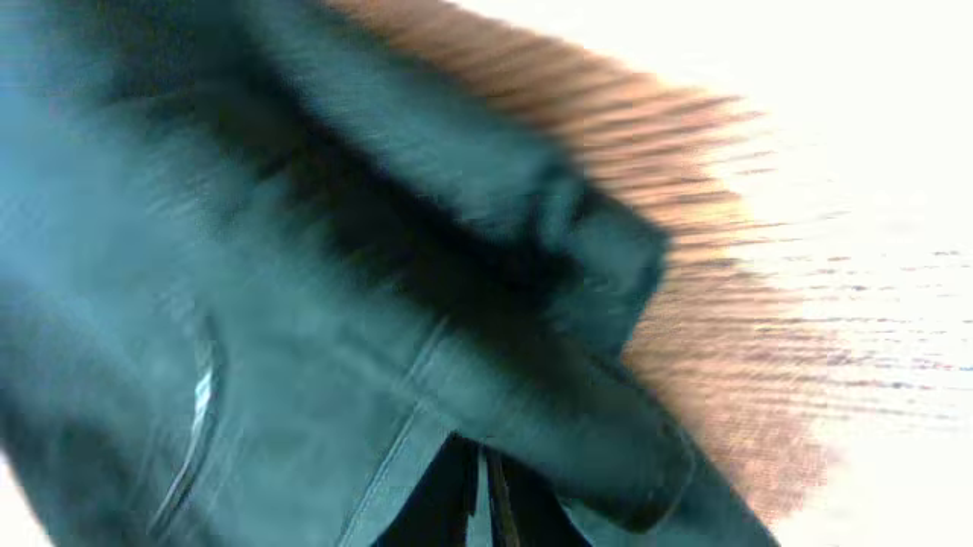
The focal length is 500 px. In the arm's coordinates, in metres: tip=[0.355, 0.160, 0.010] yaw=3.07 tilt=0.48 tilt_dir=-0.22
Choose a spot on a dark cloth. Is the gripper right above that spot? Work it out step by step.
Dark cloth: at (329, 280)
Going straight down, the gripper lands at: (517, 405)
Gap right in the image ≈ -0.044 m
Gap up in the image ≈ 0.025 m
Image right, in the arm's axes = (cos(yaw), sin(yaw)) = (cos(3.07), sin(3.07)) = (-0.997, 0.072)
Image up, in the arm's axes = (-sin(yaw), cos(yaw)) = (-0.072, -0.997)
Move = gap right × image right + gap up × image up = -0.044 × (-0.997, 0.072) + 0.025 × (-0.072, -0.997) = (0.042, -0.028) m
New position = tip + move = (0.355, 0.160) + (0.042, -0.028) = (0.397, 0.132) m
Length of the move = √(0.042² + (-0.028)²) = 0.050 m
Lined up (within 0.02 m)? 0.050 ≥ 0.02, so no
